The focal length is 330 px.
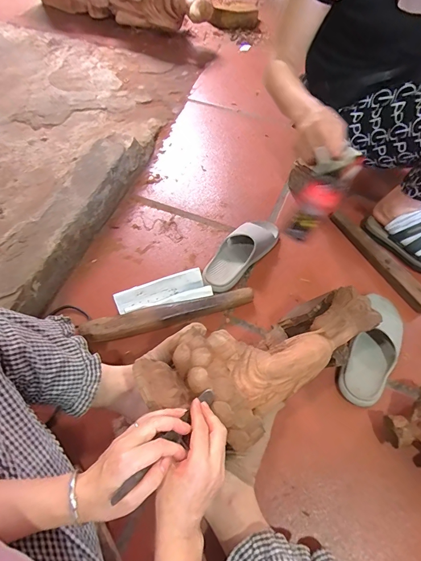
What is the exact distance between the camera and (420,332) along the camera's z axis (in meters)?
0.745

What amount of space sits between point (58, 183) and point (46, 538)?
0.749m

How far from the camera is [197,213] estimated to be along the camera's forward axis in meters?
0.944

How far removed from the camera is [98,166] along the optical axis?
88.8cm

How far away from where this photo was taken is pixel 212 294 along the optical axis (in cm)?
77.9

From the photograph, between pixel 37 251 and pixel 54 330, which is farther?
pixel 37 251

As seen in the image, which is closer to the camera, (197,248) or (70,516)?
(70,516)

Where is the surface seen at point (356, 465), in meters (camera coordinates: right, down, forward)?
(0.274, 0.346, 0.610)

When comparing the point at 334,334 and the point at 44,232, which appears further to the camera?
the point at 44,232

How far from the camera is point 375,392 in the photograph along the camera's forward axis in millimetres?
650

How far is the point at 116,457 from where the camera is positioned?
363 millimetres

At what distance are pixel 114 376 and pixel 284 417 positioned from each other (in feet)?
1.123

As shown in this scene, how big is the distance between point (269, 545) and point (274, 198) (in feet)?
2.643

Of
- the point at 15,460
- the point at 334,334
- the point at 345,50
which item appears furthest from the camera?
the point at 345,50

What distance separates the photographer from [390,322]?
0.707 metres

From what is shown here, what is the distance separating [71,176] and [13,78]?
64.5cm

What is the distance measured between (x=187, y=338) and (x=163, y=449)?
185 mm

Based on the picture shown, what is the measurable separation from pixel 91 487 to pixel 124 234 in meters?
0.648

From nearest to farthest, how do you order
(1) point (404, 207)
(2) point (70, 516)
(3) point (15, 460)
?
1. (2) point (70, 516)
2. (3) point (15, 460)
3. (1) point (404, 207)

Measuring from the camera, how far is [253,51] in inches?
59.27

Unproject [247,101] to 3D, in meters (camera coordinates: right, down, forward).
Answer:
(0.140, -0.682, 1.246)

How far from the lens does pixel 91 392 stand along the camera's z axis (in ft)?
1.822

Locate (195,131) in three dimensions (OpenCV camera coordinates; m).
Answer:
(-0.050, -0.519, 1.135)
